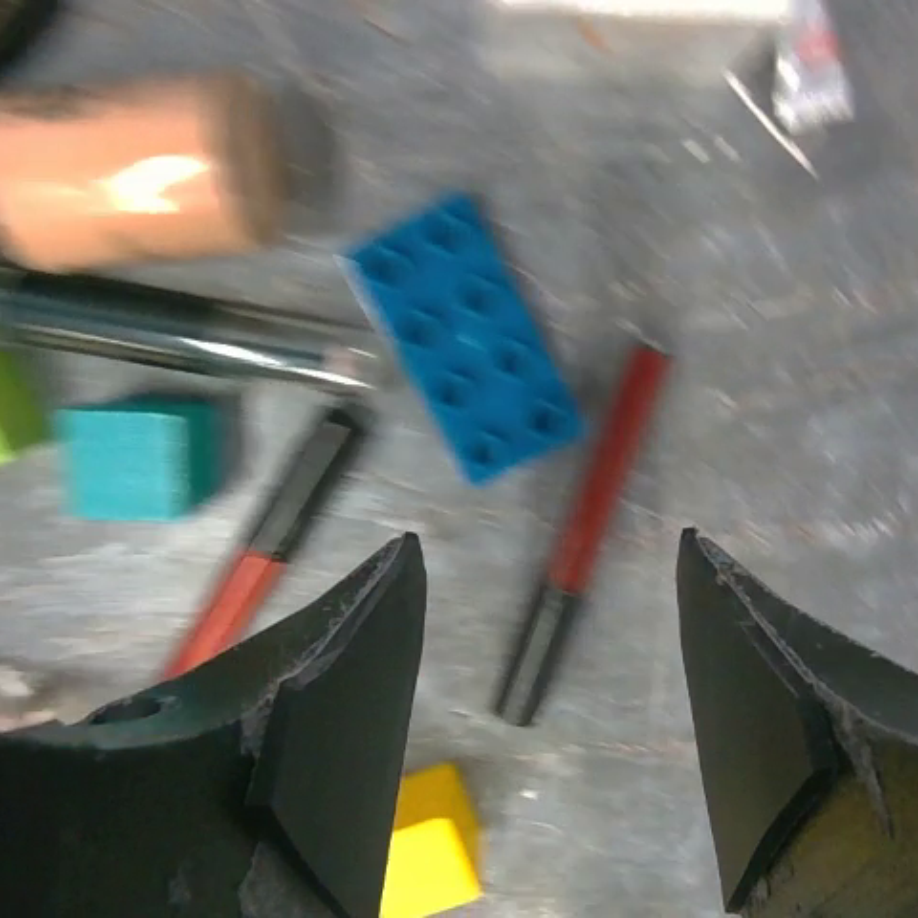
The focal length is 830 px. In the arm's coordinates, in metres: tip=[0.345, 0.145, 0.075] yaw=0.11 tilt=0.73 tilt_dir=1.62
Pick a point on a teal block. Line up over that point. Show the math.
Teal block: pixel (142, 440)
Going straight down, the gripper lands at: (538, 488)
Offset right in the image: about -0.087 m
Offset up in the image: about 0.017 m
Image right, in the arm's axes = (cos(yaw), sin(yaw)) = (cos(0.11), sin(0.11)) = (0.994, 0.110)
Image up, in the arm's axes = (-sin(yaw), cos(yaw)) = (-0.110, 0.994)
Move = offset right * image right + offset up * image up = -0.087 * (0.994, 0.110) + 0.017 * (-0.110, 0.994) = (-0.088, 0.007) m
New position = tip + move = (0.345, 0.145) + (-0.088, 0.007) = (0.257, 0.152) m
Distance to move = sqrt((-0.088)^2 + 0.007^2) = 0.088 m
Lined up to begin with (within 0.02 m)? 0.088 >= 0.02, so no
